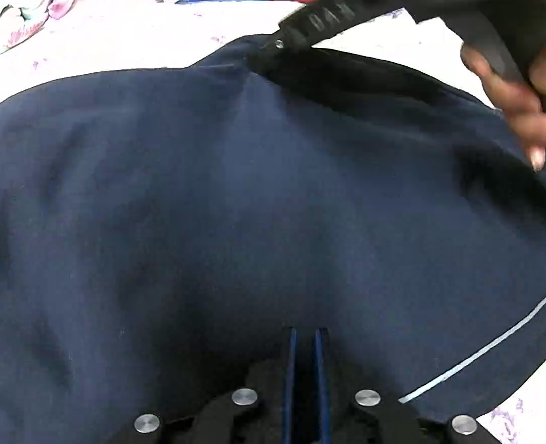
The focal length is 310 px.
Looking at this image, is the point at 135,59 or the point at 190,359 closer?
the point at 190,359

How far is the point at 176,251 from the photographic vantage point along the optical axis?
0.368 feet

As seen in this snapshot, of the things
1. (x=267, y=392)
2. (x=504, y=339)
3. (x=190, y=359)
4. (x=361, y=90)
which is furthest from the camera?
(x=361, y=90)

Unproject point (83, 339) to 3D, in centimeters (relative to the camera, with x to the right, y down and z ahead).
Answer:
(-6.9, 3.8, 9.0)

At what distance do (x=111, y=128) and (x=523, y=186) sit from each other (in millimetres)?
259

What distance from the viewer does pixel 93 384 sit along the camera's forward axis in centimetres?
8.4

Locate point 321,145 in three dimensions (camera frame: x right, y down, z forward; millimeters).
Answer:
(23, -38, 149)

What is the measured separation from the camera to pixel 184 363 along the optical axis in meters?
0.095

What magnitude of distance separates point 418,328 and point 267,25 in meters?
0.280

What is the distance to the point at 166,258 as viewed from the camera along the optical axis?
4.33 inches

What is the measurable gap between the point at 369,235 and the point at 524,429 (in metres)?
0.143

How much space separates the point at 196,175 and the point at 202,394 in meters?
0.085

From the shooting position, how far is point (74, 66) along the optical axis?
17.9 cm

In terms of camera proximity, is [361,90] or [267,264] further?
[361,90]

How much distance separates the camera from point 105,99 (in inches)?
5.53

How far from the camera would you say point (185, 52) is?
8.29 inches

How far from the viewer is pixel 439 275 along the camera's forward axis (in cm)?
12.9

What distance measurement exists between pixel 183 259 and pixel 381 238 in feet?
0.273

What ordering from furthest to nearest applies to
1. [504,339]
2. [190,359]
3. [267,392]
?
[504,339], [190,359], [267,392]

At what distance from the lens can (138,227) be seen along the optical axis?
0.369 feet

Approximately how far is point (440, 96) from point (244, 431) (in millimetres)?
238

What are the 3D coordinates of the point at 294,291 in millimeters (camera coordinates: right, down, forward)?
(8, 25, 112)

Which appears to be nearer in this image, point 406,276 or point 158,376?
point 158,376
